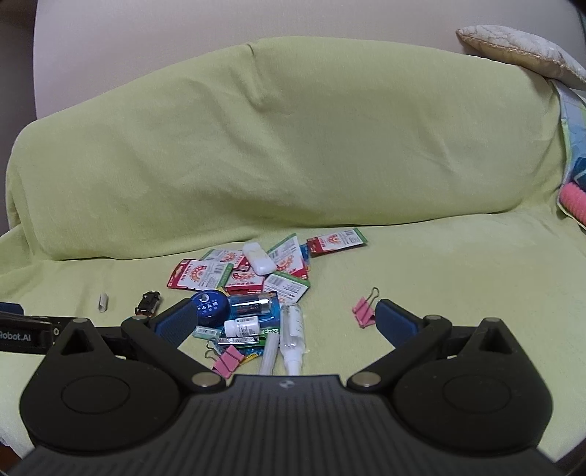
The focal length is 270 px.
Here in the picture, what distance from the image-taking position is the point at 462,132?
0.504m

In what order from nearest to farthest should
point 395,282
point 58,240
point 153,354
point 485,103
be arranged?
point 153,354
point 395,282
point 485,103
point 58,240

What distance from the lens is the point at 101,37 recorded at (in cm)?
58.9

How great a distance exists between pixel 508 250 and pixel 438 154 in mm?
255

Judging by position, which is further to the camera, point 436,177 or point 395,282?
point 436,177

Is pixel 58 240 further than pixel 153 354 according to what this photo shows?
Yes

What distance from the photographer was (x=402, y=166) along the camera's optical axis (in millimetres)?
538

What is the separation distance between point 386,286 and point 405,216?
0.805 ft

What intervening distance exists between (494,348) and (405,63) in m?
0.601

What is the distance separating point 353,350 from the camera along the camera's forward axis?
304 millimetres

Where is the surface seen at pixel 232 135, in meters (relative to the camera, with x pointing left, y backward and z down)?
(0.112, -0.541, -0.202)

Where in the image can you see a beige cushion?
(519, 51)

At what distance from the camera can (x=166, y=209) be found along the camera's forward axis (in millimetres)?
571

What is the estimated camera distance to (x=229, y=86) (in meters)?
0.517

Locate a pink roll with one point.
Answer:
[573, 197]

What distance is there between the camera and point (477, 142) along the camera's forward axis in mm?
509

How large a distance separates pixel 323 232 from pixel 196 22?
2.391 ft

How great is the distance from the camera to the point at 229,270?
48.6cm

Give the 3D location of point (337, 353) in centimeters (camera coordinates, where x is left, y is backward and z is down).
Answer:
(-5.9, -30.5, 14.2)

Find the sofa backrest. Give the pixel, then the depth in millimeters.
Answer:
[293,146], 548 millimeters
